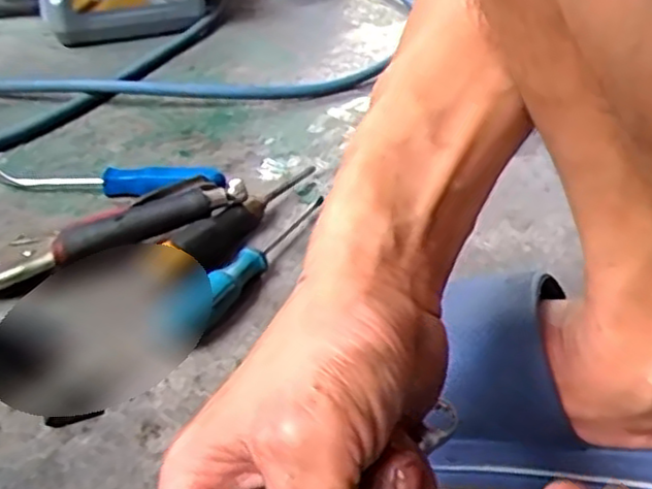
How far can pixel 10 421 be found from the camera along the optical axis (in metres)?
0.414

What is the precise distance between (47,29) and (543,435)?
81.9 centimetres

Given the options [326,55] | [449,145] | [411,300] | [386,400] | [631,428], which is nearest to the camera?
[386,400]

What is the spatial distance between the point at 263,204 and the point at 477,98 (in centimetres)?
31.7

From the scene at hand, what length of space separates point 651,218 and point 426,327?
0.345ft

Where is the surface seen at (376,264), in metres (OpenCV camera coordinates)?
(0.016, 0.007, 0.238)

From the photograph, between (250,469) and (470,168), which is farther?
(470,168)

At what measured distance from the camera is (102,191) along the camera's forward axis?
62.1 centimetres

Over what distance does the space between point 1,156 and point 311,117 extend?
0.300m

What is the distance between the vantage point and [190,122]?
0.745 m

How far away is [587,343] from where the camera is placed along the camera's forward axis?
1.105 feet

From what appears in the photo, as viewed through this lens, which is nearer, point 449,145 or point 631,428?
point 449,145

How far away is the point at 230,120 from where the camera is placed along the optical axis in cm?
75.4

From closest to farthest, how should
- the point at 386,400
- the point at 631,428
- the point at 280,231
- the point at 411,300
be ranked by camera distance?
the point at 386,400, the point at 411,300, the point at 631,428, the point at 280,231

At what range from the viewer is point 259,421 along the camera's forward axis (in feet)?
0.651

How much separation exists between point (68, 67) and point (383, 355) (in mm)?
818

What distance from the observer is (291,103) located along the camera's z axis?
80.2 cm

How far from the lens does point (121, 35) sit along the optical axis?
0.939 meters

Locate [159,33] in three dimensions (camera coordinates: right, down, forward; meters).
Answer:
(-0.211, -0.268, 0.937)

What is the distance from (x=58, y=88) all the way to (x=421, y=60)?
58.2cm

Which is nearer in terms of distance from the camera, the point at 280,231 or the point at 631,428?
the point at 631,428

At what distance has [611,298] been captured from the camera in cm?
31.4

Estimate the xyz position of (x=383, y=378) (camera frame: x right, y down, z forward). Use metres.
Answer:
(0.016, 0.038, 0.208)
